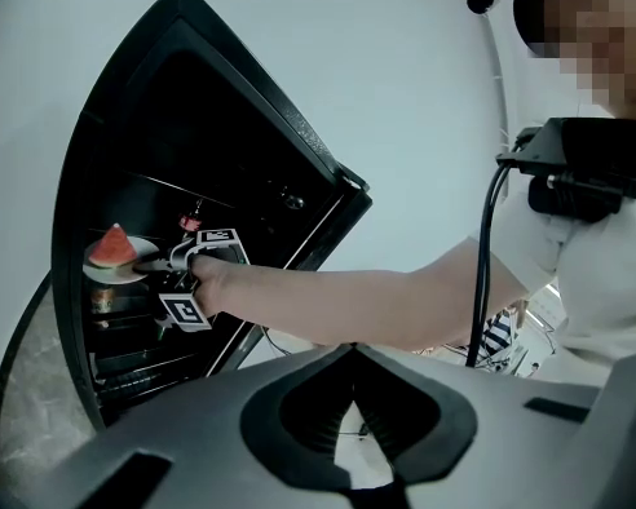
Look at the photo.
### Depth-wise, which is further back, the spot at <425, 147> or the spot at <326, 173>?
The spot at <425, 147>.

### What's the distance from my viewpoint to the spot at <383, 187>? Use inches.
About 49.2 inches.

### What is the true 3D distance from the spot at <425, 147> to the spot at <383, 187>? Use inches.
About 18.6 inches.

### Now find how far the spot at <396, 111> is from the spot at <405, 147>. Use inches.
About 10.1 inches.

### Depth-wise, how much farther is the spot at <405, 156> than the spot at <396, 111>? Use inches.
About 8.2 inches.

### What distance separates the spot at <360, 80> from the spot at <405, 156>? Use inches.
About 23.3 inches.

